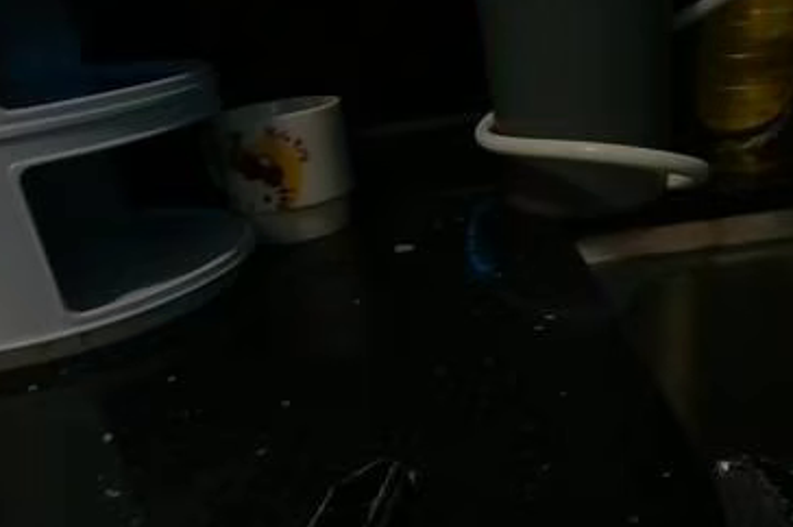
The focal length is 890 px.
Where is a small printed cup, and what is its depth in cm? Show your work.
Pixel: (277, 151)
Opposite edges: (223, 181), (348, 161)
Size in the image = sqrt((348 - 223)**2 + (181 - 161)**2) = 127 px
Real size ~ 7.6 cm
Depth = focal length * real size / size in the image = 890 * 7.6 / 127 = 53.3 cm
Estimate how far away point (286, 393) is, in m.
0.361
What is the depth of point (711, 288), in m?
0.514
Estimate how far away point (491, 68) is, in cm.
51.6
